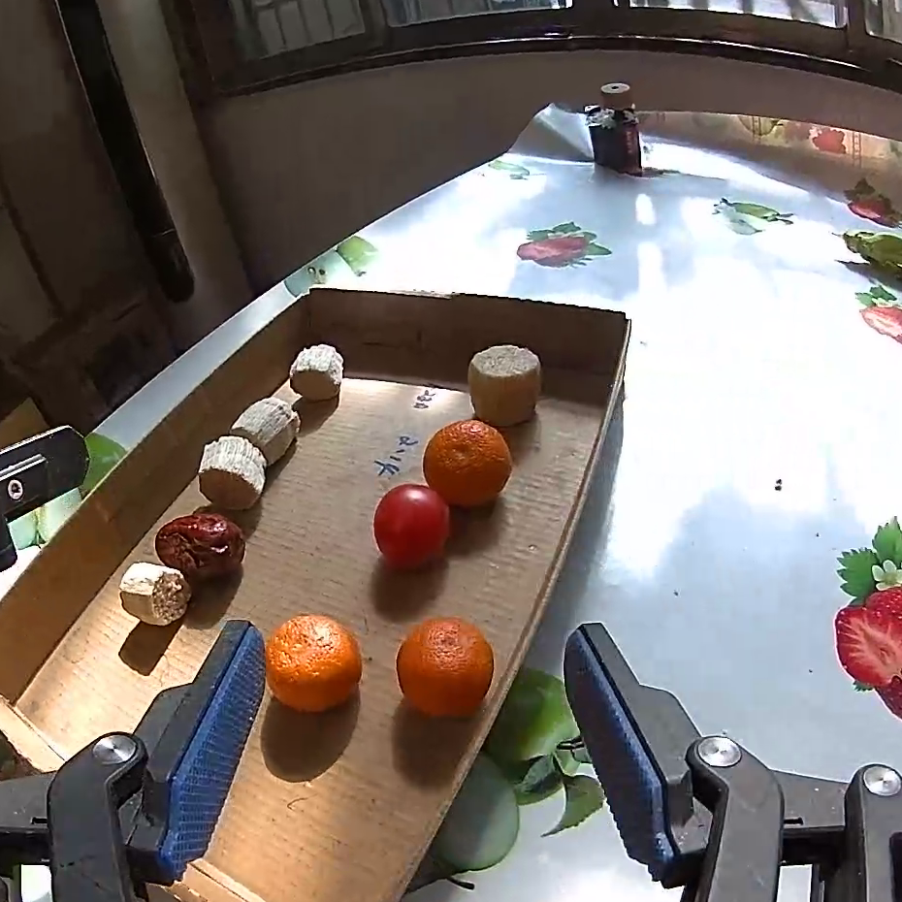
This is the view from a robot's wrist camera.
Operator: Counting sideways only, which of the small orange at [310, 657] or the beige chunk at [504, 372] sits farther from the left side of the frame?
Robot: the beige chunk
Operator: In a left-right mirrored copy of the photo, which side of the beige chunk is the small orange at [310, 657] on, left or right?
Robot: right
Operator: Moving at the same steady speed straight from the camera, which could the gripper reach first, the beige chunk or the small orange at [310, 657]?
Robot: the small orange
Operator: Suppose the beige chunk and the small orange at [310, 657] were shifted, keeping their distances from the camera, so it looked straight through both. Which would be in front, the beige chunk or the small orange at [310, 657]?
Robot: the small orange
